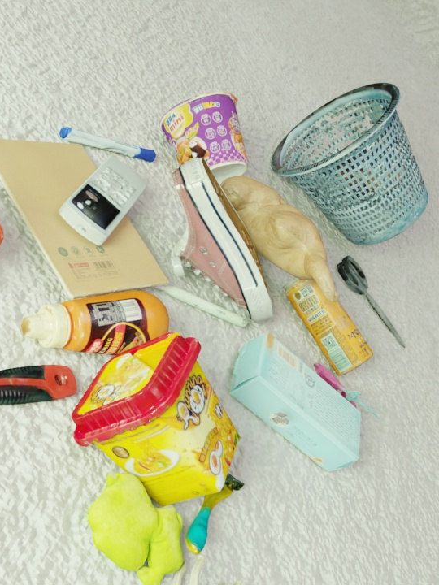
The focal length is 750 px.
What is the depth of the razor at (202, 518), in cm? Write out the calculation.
Opposite edges: (233, 476), (187, 548)
Actual span across the line of sight ~ 7.9 cm
Apparent span = sqrt((233 - 187)**2 + (548 - 476)**2) = 85 px
Depth = focal length * actual span / apparent span = 750 * 7.9 / 85 = 69.7 cm
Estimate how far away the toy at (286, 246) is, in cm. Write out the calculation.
Opposite edges: (221, 184), (331, 275)
Actual span across the line of sight ~ 18.4 cm
Apparent span = sqrt((331 - 221)**2 + (275 - 184)**2) = 143 px
Depth = focal length * actual span / apparent span = 750 * 18.4 / 143 = 96.5 cm
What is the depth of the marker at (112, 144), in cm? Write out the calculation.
Opposite edges: (59, 132), (155, 157)
Actual span across the line of sight ~ 12.3 cm
Apparent span = sqrt((155 - 59)**2 + (157 - 132)**2) = 99 px
Depth = focal length * actual span / apparent span = 750 * 12.3 / 99 = 93.2 cm
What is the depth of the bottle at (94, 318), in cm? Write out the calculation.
Opposite edges: (22, 334), (167, 312)
Actual span across the line of sight ~ 14.0 cm
Apparent span = sqrt((167 - 22)**2 + (334 - 312)**2) = 147 px
Depth = focal length * actual span / apparent span = 750 * 14.0 / 147 = 71.4 cm
